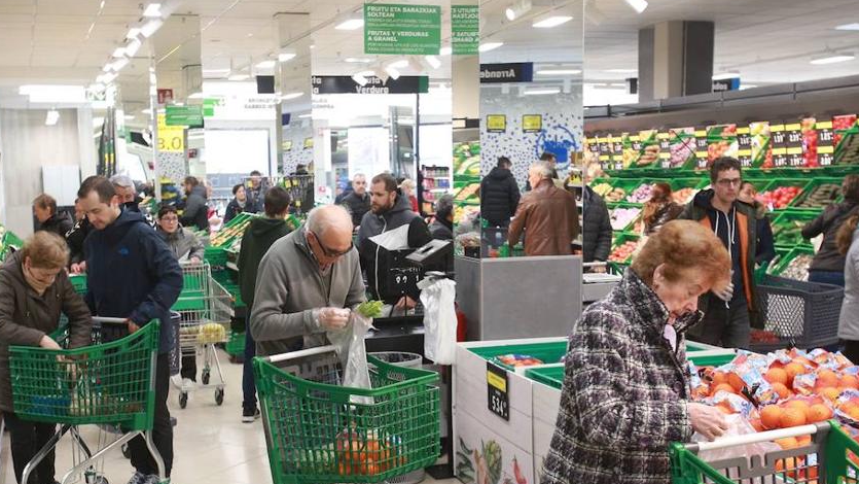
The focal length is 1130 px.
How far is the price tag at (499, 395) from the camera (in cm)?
554.7
